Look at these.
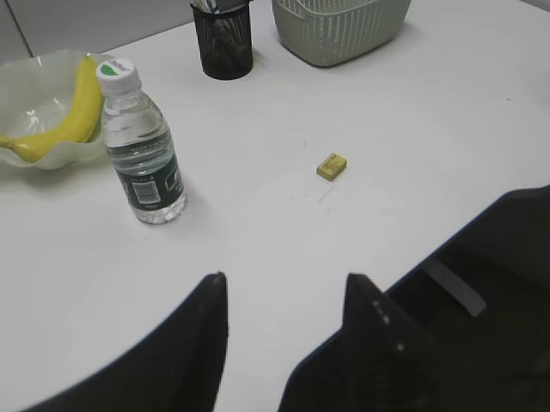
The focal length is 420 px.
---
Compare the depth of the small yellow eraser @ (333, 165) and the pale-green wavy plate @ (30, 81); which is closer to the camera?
The small yellow eraser, I think.
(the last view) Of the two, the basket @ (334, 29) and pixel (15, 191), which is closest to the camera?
Pretty sure it's pixel (15, 191).
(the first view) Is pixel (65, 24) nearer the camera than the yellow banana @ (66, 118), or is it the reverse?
Going with the yellow banana @ (66, 118).
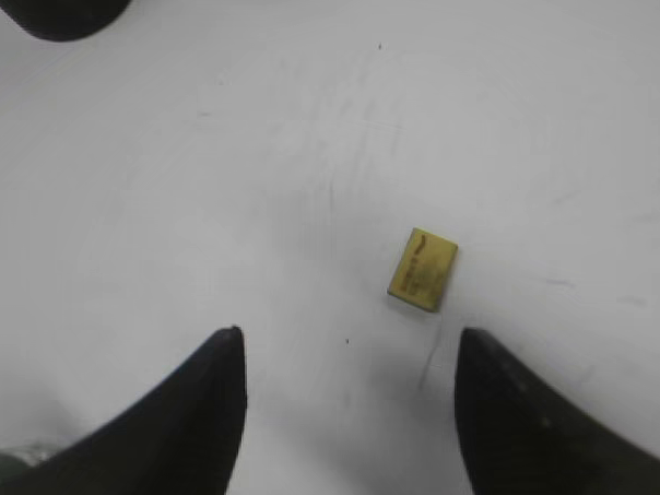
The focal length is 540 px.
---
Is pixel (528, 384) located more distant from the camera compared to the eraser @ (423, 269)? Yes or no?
No.
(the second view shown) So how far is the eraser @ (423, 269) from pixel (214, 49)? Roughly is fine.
Approximately 6 inches.
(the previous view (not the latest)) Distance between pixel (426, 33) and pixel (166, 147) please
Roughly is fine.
21 inches or so.
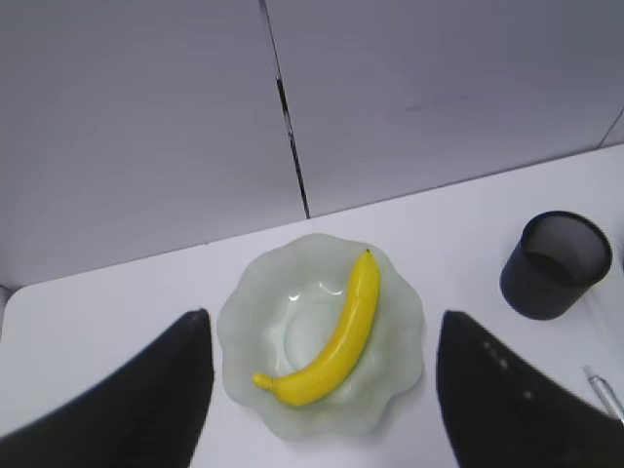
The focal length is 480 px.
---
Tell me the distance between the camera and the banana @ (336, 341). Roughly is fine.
It's 20 inches away.
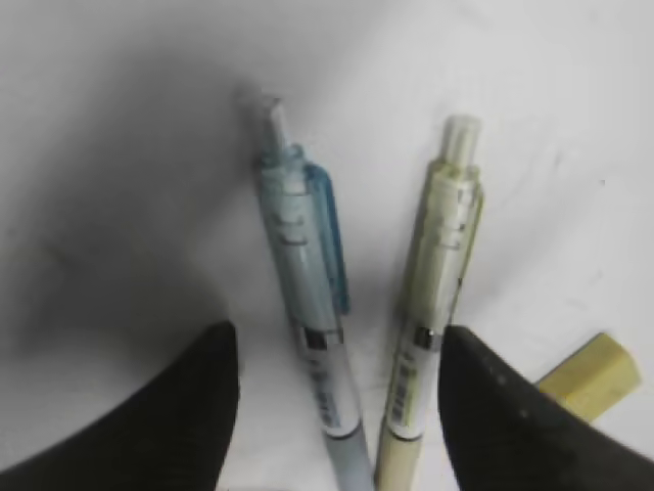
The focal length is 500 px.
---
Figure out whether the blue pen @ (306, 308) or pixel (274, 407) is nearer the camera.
That's the blue pen @ (306, 308).
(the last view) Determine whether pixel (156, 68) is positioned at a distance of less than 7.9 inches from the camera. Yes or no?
Yes.
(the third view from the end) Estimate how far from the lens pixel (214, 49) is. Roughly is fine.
I'd say 11 inches.
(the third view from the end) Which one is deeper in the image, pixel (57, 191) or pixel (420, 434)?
Pixel (57, 191) is the farther one.
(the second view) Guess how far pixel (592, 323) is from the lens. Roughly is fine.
Depth: 9 inches.
